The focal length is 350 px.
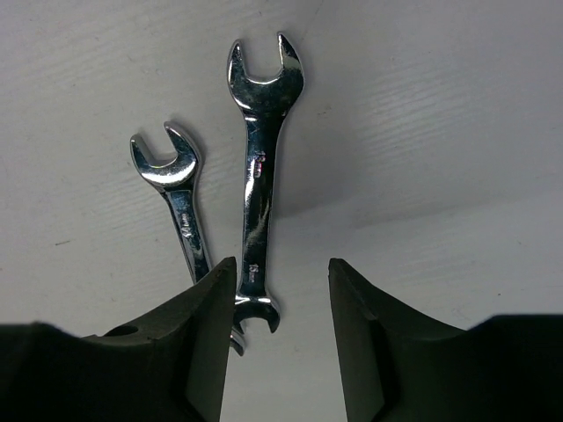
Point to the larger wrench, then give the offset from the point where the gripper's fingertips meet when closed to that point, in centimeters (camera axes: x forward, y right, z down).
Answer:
(261, 168), offset (-0.3, -0.8, -4.2)

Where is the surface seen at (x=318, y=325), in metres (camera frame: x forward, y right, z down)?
(0.200, 0.019, 0.065)

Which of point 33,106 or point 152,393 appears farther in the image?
point 33,106

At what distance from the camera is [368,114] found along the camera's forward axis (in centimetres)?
13.3

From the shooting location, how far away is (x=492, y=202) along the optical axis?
0.495 ft

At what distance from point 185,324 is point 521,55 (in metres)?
0.14

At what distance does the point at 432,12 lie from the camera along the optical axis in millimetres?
114

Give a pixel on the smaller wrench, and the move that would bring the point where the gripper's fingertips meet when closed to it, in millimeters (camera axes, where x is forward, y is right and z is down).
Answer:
(182,207), offset (9, -45, -26)

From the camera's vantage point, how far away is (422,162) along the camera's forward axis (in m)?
0.14

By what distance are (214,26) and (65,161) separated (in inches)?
3.54

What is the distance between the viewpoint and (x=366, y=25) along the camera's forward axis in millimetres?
117

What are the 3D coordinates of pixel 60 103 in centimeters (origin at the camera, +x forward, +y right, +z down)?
(13.8, -9.1, -4.4)

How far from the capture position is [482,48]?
0.390 ft

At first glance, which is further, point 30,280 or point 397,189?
point 30,280

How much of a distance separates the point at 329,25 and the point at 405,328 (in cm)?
10.0

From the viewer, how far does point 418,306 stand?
187 mm

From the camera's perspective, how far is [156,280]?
188 millimetres

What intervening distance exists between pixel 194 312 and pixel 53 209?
0.12 meters

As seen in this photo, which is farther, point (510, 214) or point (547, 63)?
point (510, 214)
